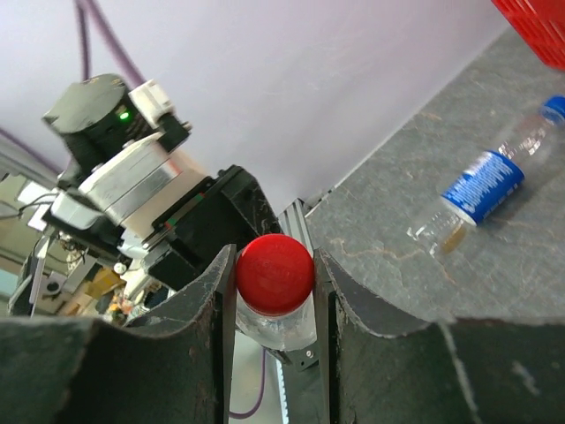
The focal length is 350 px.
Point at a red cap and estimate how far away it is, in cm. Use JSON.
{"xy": [275, 265], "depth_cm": 13.3}
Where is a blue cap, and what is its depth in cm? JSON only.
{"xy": [553, 106], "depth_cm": 39.6}
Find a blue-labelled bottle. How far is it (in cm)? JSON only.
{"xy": [521, 154], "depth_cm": 40.7}
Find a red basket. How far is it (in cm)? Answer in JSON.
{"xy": [538, 19], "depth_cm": 39.1}
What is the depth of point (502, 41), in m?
0.582
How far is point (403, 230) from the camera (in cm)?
52.7
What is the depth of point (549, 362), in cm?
3.2
